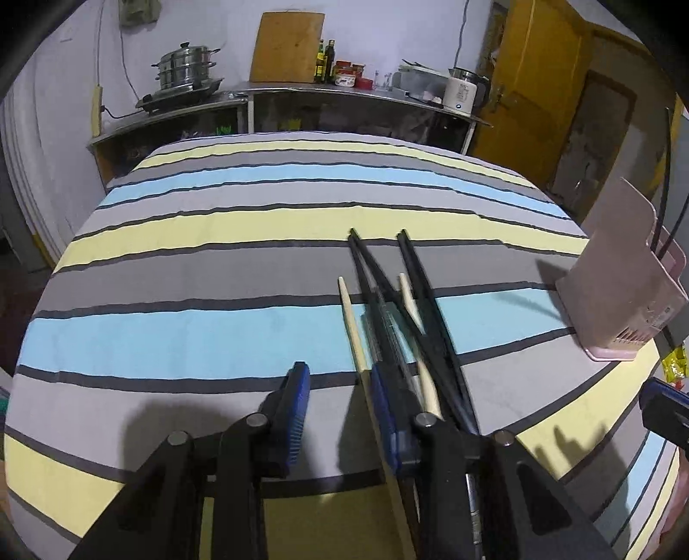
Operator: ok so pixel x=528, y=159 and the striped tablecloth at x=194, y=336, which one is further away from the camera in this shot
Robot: pixel x=528, y=159
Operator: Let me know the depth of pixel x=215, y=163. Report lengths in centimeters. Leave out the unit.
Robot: 27.2
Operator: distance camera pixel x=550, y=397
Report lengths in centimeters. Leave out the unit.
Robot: 12.8
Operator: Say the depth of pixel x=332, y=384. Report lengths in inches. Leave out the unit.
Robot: 5.0
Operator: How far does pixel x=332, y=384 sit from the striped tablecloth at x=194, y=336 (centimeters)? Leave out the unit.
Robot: 8.0
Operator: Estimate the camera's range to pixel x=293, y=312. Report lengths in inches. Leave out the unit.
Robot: 5.9
